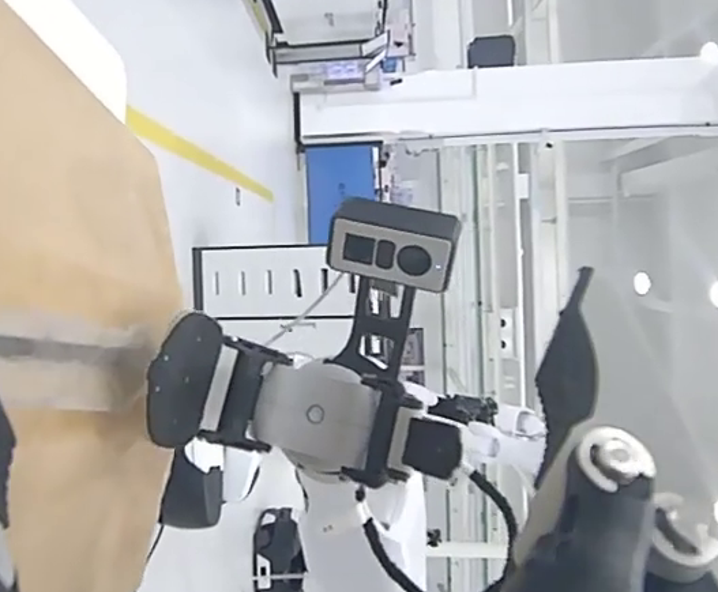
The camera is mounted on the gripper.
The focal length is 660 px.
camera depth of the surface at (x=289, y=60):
19.7ft.
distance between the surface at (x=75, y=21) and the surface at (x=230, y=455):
6.3ft.
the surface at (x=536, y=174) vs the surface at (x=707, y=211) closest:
The surface at (x=707, y=211).
